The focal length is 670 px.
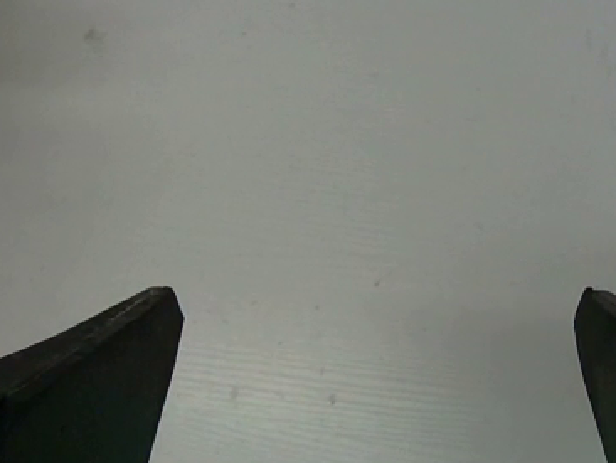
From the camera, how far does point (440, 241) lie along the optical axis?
37.5 centimetres

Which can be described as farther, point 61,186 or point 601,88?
point 61,186

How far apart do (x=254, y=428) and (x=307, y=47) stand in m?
0.244

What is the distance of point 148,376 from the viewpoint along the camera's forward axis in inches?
5.32

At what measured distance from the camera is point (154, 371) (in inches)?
5.46

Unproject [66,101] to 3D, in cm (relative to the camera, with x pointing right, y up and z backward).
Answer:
(-16.0, 8.7, -45.5)

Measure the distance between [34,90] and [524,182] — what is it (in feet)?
1.079

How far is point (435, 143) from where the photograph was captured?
0.400 m

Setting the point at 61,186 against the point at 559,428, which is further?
the point at 61,186

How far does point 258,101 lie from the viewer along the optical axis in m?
0.431

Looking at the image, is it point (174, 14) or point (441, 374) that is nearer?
point (441, 374)

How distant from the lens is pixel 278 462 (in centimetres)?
34.4

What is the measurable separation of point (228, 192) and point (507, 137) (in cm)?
17.3

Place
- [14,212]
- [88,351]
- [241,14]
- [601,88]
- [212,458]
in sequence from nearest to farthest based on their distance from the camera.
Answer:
[88,351], [212,458], [601,88], [14,212], [241,14]

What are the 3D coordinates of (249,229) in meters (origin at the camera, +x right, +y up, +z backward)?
(-0.033, 0.001, -0.397)

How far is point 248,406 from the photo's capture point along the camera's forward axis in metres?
0.357

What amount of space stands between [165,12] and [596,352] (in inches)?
16.45

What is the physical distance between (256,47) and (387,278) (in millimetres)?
186

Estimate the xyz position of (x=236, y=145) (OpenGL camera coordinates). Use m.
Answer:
(-0.044, 0.054, -0.421)

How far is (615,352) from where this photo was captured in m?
0.119

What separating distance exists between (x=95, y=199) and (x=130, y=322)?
31.3cm

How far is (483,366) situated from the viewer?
345mm

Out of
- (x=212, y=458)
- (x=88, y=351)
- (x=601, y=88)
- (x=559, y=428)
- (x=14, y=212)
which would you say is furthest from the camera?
(x=14, y=212)
